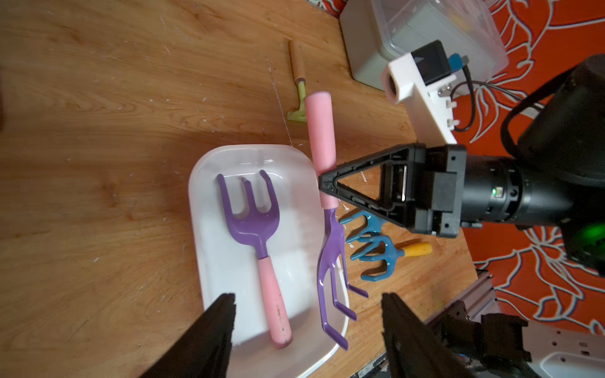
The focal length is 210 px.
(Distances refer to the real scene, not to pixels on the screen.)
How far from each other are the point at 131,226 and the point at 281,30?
1.387ft

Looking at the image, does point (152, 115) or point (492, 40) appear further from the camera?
point (492, 40)

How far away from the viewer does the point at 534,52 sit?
55.7 cm

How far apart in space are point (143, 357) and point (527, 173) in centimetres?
37.6

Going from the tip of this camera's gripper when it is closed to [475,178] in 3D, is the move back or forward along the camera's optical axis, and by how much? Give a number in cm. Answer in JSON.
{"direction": "forward", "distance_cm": 7.1}

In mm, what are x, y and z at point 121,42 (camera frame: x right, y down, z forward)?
(-236, -167, 269)

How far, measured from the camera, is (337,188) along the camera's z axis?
0.18 m

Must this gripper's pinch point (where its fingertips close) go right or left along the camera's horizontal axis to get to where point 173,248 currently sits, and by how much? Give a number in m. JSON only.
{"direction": "left", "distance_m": 0.152}

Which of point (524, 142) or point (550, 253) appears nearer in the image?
point (524, 142)

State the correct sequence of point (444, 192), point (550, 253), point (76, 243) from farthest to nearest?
1. point (550, 253)
2. point (76, 243)
3. point (444, 192)

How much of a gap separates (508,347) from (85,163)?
2.188ft

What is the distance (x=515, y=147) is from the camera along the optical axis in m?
0.18

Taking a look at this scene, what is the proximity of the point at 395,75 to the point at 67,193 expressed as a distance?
32.6 cm

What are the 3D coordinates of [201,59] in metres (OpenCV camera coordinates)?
(-0.160, -0.176, 0.323)

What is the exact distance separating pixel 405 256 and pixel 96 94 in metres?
0.56

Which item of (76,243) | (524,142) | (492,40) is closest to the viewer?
(524,142)

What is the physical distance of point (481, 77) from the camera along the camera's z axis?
589mm

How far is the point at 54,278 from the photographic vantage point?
190 millimetres

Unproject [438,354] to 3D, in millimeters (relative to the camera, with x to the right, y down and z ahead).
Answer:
(39, 47, 62)

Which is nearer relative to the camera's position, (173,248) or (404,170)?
(404,170)

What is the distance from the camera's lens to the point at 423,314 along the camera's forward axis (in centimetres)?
44.0

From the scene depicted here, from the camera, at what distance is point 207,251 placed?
25.5 cm

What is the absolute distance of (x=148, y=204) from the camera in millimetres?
241

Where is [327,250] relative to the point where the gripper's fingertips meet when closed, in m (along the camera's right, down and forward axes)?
(0.020, 0.010, 0.105)

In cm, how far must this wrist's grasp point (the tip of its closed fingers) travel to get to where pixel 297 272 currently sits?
23.0

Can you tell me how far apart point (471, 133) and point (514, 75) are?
6.65 inches

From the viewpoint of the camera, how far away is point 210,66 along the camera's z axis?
12.96 inches
